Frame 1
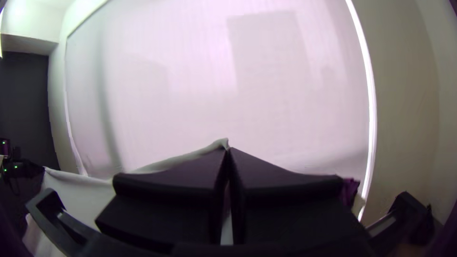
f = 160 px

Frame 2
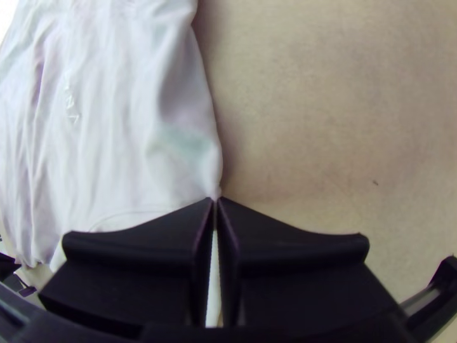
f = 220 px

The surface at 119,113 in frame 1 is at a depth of 0.704 metres.
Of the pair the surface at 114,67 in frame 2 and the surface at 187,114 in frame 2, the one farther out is the surface at 114,67 in frame 2.
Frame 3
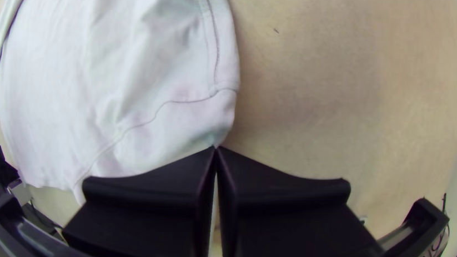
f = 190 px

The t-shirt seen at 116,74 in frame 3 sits 0.128 metres from the camera.
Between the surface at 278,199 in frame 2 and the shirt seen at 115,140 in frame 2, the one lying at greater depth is the shirt seen at 115,140 in frame 2.
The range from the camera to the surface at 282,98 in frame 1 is 0.594 metres.
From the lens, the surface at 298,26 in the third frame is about 0.102 metres away.
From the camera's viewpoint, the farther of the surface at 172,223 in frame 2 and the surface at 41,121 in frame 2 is the surface at 41,121 in frame 2.
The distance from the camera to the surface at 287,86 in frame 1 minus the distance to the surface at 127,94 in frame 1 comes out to -0.100 metres.
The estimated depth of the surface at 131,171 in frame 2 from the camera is 0.138 metres.
